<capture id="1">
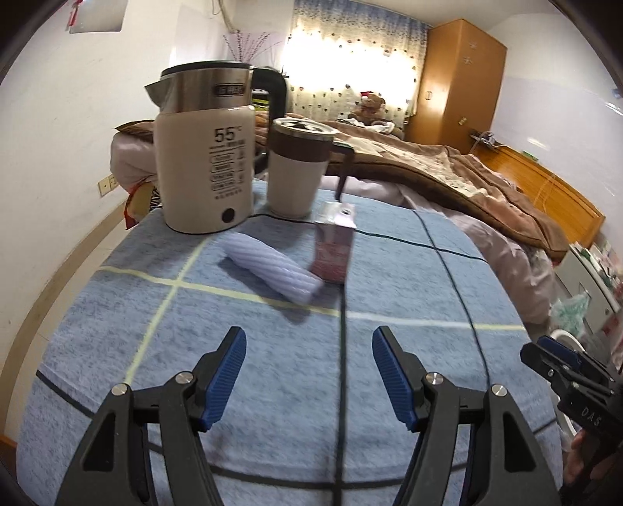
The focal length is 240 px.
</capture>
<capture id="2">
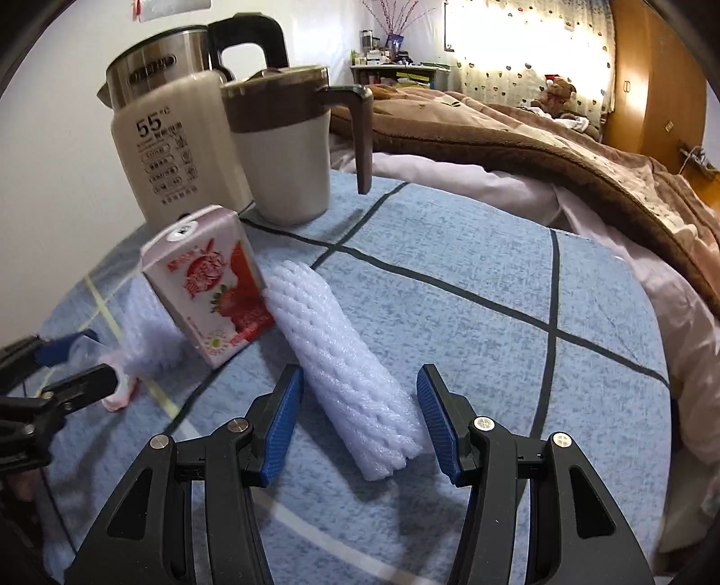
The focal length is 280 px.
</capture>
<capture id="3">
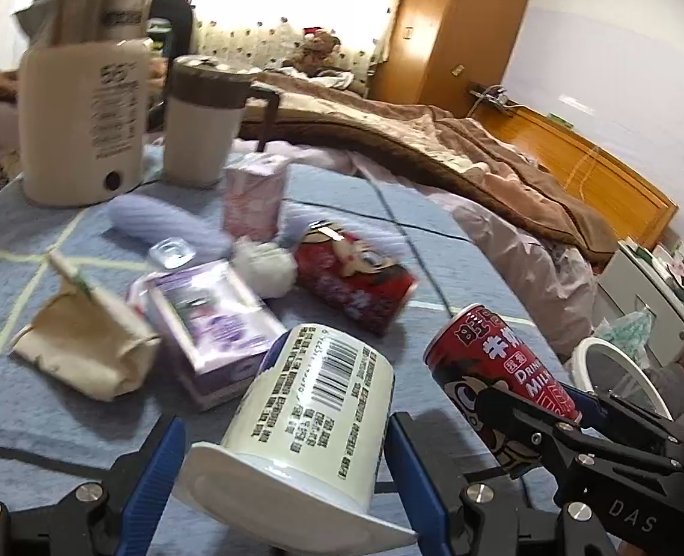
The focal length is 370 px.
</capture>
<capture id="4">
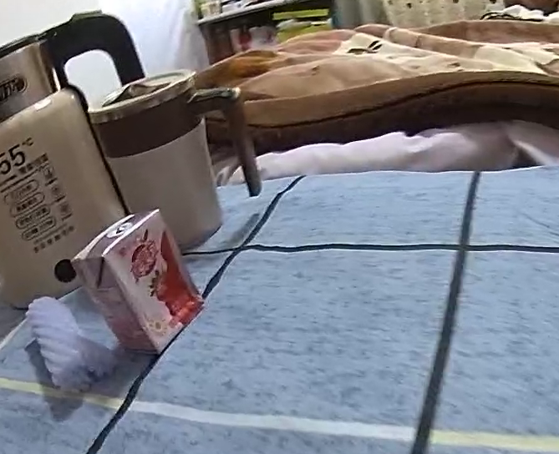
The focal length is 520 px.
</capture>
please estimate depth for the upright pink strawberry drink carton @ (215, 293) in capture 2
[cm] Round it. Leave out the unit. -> 12
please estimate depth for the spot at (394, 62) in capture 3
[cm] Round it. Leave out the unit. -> 229
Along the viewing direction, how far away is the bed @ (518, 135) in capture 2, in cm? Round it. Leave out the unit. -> 33
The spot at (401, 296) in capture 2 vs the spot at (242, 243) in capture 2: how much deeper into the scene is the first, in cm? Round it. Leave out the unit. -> 5
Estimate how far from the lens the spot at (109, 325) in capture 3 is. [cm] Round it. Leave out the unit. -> 15
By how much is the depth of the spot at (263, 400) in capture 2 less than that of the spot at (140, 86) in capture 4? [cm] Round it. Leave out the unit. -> 31
